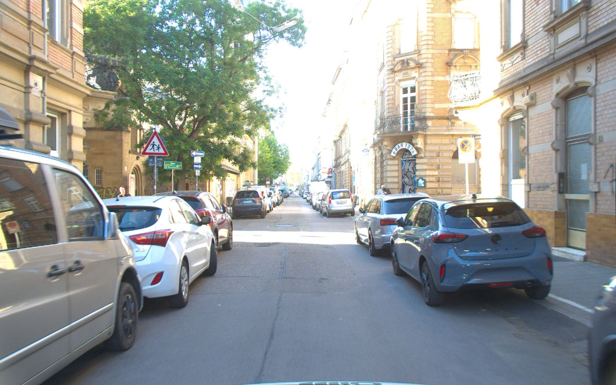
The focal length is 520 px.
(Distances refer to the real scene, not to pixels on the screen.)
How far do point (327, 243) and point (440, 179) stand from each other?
1577 centimetres

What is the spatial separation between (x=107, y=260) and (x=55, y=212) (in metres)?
0.84

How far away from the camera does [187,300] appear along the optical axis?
6824 millimetres

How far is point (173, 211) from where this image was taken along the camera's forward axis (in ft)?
23.8

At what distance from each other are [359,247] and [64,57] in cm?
931

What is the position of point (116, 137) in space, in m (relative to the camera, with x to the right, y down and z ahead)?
(-12.53, -3.16, 33.00)

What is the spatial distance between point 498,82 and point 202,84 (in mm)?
14623

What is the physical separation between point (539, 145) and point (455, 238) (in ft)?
21.9

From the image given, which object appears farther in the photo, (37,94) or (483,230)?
(37,94)

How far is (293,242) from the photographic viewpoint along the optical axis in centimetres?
1551

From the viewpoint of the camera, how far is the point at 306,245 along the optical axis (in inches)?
576

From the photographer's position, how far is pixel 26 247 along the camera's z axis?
10.9 ft

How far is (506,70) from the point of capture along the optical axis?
14.3 m

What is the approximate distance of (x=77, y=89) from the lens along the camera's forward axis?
46.8ft

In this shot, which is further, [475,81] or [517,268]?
[475,81]

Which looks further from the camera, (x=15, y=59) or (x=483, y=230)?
(x=15, y=59)

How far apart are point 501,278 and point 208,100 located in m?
21.2

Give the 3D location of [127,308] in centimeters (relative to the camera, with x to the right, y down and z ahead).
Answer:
(-179, 110, 500)

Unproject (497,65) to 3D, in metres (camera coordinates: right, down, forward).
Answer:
(5.29, -3.38, 14.84)

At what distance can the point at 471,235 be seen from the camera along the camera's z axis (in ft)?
22.4

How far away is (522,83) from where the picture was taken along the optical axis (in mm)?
12952

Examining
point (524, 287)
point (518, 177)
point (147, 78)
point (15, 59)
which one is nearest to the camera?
point (524, 287)

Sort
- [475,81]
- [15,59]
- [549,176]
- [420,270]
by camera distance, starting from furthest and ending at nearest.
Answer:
[475,81] → [549,176] → [15,59] → [420,270]
